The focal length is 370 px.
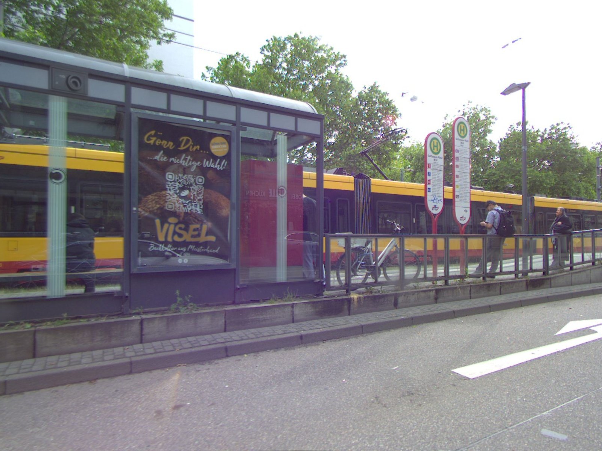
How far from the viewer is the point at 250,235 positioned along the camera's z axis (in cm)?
536

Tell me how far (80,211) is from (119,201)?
412 millimetres

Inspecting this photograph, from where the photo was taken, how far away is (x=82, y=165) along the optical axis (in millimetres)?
9113

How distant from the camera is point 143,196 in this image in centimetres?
452

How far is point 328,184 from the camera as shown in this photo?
505 inches

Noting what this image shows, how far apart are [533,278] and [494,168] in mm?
50026

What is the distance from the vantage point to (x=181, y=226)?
4751 millimetres

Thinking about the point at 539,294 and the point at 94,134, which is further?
the point at 539,294

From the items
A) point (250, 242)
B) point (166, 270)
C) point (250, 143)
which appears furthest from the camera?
point (250, 143)

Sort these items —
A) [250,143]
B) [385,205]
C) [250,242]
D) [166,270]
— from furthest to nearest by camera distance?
[385,205]
[250,143]
[250,242]
[166,270]

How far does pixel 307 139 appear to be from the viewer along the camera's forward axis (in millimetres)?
5829

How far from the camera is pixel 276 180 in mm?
5486

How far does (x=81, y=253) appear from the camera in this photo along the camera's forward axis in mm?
4422

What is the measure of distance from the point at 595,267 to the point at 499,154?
168 feet

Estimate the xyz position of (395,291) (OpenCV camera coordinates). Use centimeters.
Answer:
(159, 108, 626)

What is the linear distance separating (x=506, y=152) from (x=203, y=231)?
64176 mm

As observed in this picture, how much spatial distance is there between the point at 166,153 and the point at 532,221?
20.4 m

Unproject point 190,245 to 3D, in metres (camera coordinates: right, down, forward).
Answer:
(-1.46, 0.25, 4.88)

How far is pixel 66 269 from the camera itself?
169 inches

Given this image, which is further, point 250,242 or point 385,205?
point 385,205

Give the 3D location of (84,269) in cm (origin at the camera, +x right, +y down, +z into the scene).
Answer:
(-264, 52, 451)

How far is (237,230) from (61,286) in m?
2.26
